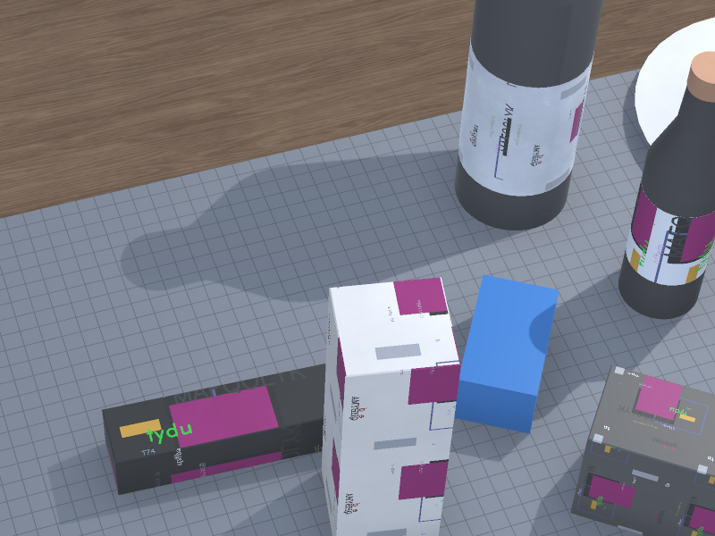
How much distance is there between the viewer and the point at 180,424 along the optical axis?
51.56 inches

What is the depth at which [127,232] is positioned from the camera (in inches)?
57.71

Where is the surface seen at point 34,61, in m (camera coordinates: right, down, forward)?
(-0.455, -0.291, 2.746)

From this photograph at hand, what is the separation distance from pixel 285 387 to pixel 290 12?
61.49 inches

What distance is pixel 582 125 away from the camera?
5.095 ft

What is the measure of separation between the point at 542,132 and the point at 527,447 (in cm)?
22.6

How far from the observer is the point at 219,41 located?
278.5 cm

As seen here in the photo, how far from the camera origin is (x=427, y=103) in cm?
272.3

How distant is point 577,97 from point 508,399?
0.224 m

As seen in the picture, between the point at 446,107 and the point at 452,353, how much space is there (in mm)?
1591

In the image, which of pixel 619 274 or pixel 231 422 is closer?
pixel 231 422

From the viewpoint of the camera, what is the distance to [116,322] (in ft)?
4.633

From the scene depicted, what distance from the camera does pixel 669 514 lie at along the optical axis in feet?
4.221

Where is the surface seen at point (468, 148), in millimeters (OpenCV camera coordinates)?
(82, -88, 1444)

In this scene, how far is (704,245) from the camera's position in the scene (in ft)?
4.514

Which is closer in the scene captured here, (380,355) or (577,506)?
(380,355)
